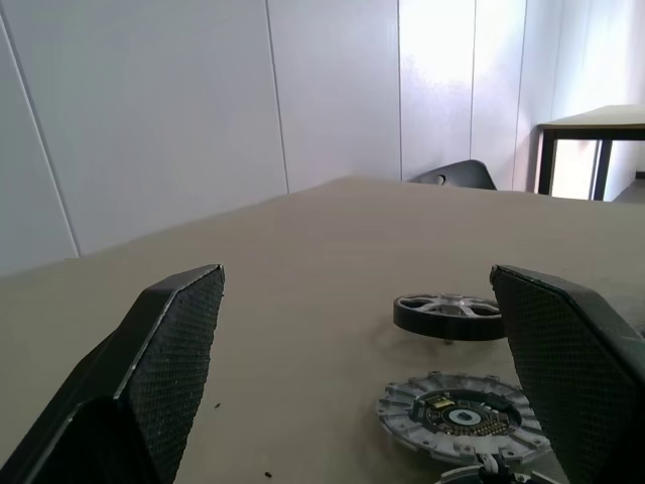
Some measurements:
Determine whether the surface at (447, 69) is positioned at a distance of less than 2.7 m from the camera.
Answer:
Yes.
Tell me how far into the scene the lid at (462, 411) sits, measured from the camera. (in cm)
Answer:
20.7 cm.
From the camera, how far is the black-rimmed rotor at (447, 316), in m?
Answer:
0.255 m.
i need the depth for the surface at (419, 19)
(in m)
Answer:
0.975 m.
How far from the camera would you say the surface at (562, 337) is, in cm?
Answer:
7.3 cm.
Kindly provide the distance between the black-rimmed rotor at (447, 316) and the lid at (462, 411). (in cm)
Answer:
6.4 cm.
